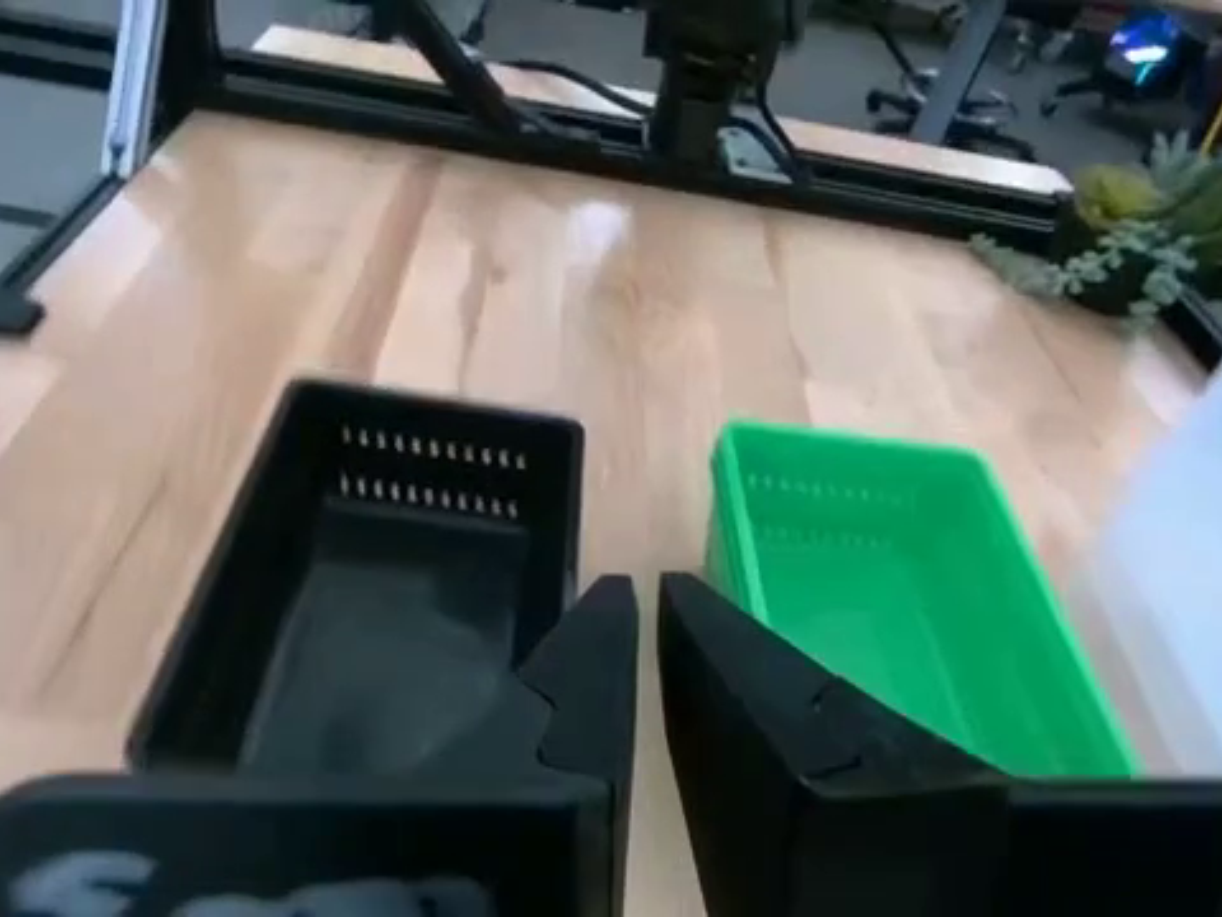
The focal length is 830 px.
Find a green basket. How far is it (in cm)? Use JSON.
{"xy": [869, 551], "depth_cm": 35.3}
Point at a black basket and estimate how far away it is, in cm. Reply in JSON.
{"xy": [388, 584], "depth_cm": 32.5}
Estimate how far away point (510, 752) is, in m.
0.061
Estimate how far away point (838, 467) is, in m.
0.328
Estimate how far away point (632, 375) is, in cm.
44.3
